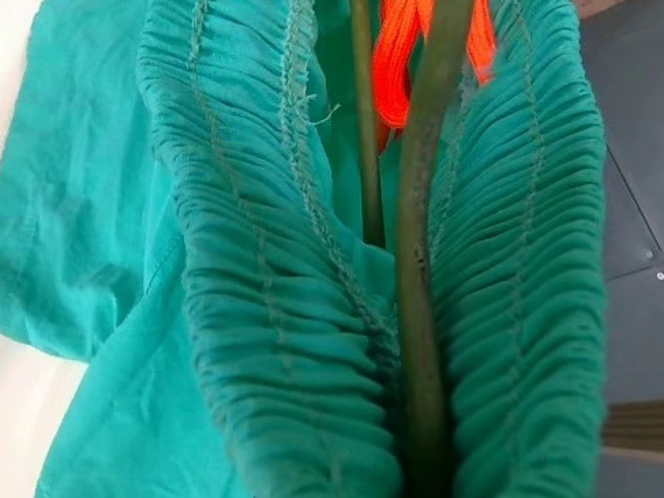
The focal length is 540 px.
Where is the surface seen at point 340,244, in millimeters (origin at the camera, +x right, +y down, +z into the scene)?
(1, -1, 91)

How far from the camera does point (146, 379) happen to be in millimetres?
205

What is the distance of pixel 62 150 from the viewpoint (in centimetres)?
29.7

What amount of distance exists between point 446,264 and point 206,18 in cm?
6.9

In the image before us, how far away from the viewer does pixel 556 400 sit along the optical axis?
0.070 meters

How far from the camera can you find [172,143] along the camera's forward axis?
0.090m

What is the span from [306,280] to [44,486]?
173mm

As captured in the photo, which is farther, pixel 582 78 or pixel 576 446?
pixel 582 78

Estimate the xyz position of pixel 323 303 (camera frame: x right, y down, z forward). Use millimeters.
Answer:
(-1, 8, 81)

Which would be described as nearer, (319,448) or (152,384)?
(319,448)

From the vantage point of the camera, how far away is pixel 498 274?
8.3 cm

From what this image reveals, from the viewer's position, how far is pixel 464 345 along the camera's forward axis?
80mm

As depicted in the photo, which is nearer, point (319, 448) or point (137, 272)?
point (319, 448)

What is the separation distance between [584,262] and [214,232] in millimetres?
55

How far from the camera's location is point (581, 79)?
0.095m

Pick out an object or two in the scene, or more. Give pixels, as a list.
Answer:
- thin olive-gold wire hanger [415, 273]

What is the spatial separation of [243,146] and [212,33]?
2.9 cm

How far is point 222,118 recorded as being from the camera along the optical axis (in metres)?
0.098
